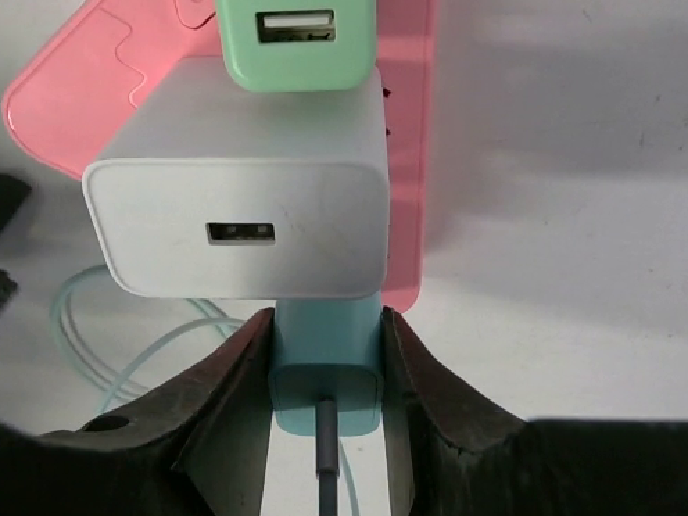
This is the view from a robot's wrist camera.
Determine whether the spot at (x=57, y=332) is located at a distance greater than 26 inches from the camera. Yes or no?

No.

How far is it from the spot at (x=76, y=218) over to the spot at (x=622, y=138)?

21.0 centimeters.

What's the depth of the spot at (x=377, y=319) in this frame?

13.3 centimeters.

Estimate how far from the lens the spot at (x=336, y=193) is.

8.9 centimeters.

